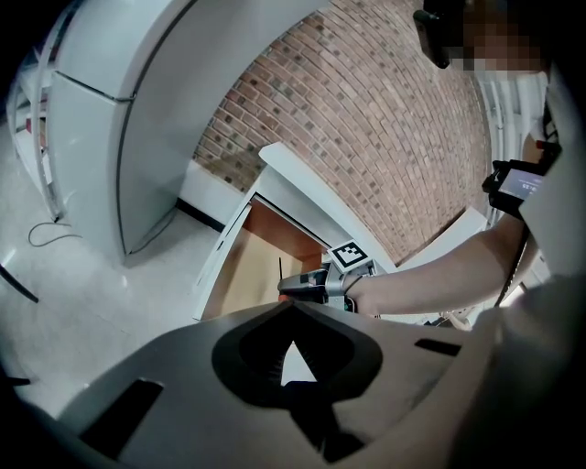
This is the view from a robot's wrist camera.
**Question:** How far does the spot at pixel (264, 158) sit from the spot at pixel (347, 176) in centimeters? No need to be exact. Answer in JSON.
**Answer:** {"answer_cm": 77}

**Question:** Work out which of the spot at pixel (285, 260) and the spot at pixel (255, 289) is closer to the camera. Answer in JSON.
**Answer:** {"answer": "spot at pixel (255, 289)"}

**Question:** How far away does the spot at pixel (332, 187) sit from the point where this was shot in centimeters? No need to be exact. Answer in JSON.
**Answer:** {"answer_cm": 85}

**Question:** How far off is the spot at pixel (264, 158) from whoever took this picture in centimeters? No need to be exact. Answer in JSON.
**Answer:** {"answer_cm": 20}

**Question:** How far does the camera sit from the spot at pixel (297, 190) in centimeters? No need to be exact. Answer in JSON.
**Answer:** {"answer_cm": 28}

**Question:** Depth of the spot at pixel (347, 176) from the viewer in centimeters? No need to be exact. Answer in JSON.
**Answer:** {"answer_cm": 81}

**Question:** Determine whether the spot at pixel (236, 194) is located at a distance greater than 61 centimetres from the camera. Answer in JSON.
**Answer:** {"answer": true}

